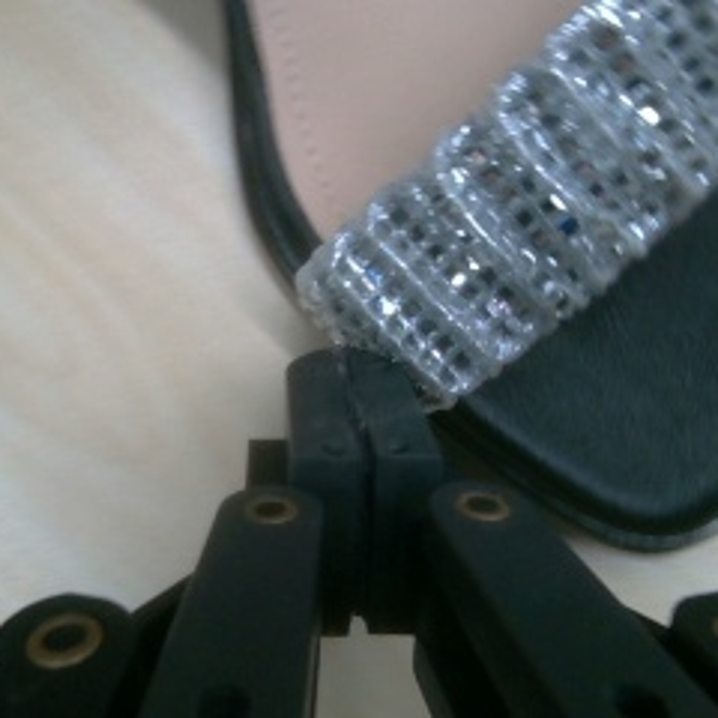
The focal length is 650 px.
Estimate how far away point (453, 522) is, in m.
0.07
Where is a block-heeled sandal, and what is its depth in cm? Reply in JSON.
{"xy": [644, 420], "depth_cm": 11.8}
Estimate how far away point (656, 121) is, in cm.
10.6
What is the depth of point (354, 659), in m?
0.10
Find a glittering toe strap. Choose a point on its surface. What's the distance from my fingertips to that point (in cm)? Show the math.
Where the fingertips would meet: at (331, 397), depth ≈ 11.2 cm
Glittering toe strap: at (480, 249), depth ≈ 9.1 cm
Forward = object depth − fingertip depth = 9.1 − 11.2 = -2.1 cm
Right of the fingertips ≈ 1.9 cm
Down from the fingertips ≈ -2.2 cm
Total distance = √(forward² + right² + down²) = √((-2.1)² + 1.9² + (-2.2)²) = 3.6 cm
